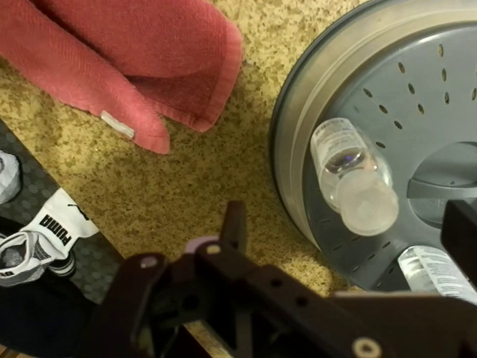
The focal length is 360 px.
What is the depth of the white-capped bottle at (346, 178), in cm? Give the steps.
True size ≈ 3.5 cm
Endpoints: (319, 185), (389, 167)
Size in pixels = √((389 - 319)² + (185 - 167)²) = 72 px
Depth = focal length × true size / size in pixels = 360 × 3.5 / 72 = 17.5 cm
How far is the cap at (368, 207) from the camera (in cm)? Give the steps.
True size ≈ 2.8 cm
Endpoints: (360, 169), (375, 234)
Size in pixels = √((375 - 360)² + (234 - 169)²) = 67 px
Depth = focal length × true size / size in pixels = 360 × 2.8 / 67 = 15.0 cm
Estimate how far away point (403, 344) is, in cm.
8.1
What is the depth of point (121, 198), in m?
0.347
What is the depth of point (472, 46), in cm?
21.5
